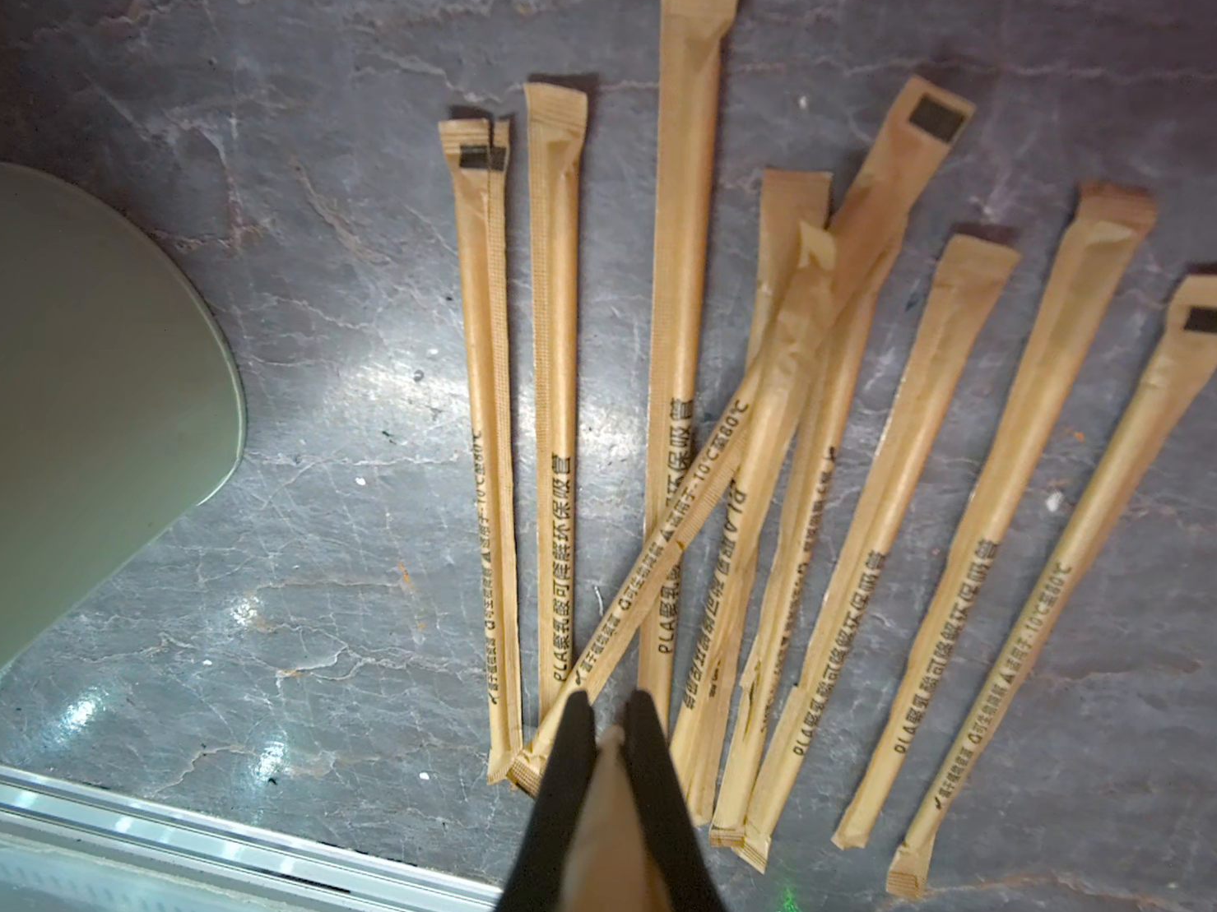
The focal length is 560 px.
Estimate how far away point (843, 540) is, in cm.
16.8
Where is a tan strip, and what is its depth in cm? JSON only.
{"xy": [556, 106], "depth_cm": 12.2}
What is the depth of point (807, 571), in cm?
17.4
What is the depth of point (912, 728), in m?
0.191
